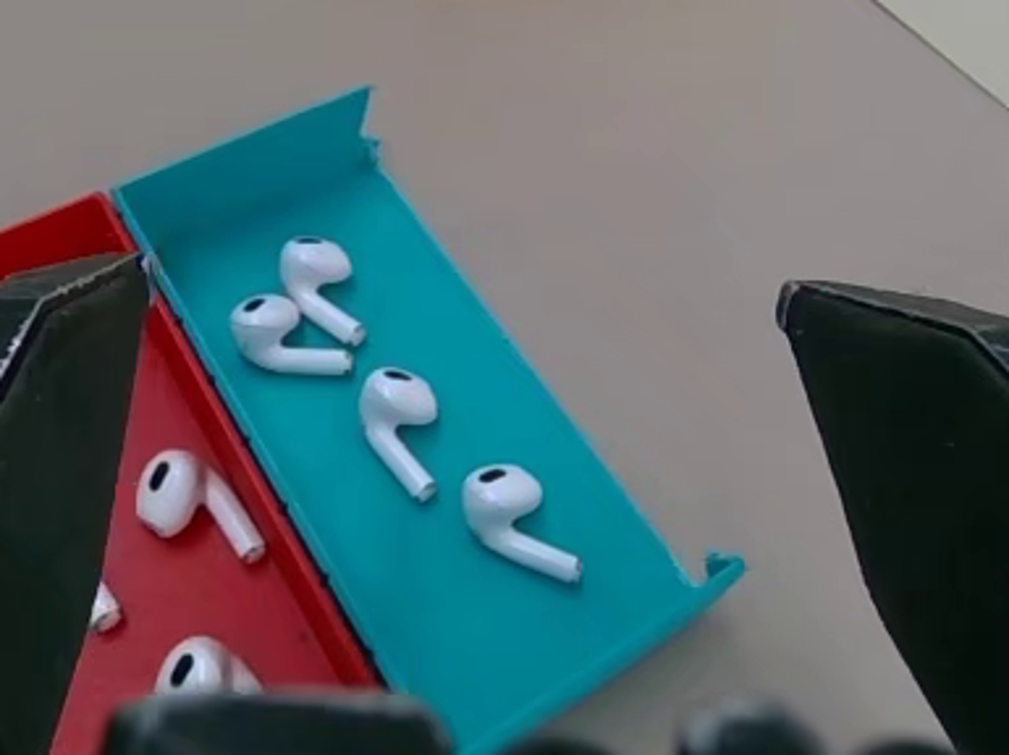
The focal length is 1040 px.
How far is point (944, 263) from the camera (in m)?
0.283
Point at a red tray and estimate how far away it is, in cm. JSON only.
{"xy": [179, 588], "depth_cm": 21.6}
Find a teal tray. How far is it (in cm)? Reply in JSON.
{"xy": [499, 646], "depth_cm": 21.7}
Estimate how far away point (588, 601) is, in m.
0.222
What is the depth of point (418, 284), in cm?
26.9
